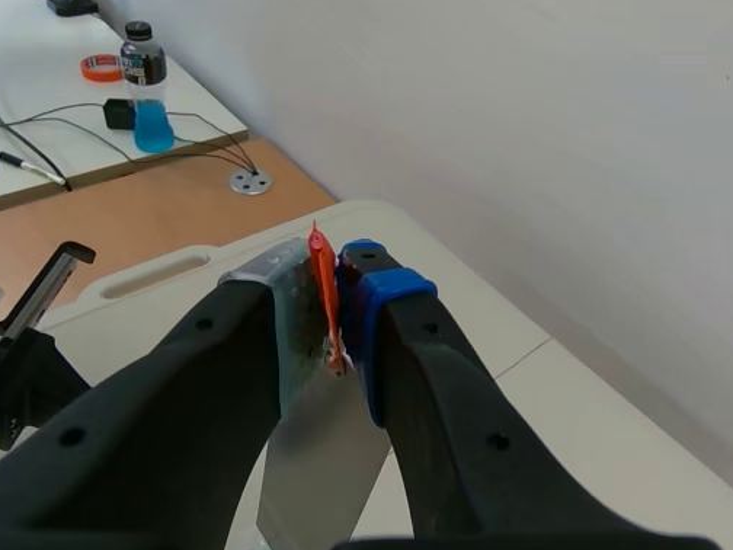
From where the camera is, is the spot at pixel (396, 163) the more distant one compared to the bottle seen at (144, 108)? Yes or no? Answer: No.
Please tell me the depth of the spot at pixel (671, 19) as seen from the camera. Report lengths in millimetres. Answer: 465
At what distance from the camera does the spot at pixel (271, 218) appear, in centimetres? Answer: 94.0
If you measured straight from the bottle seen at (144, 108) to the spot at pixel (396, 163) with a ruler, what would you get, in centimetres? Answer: 47.2
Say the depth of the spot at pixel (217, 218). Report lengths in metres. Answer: 0.925
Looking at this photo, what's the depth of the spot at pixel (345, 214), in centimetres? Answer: 63.0
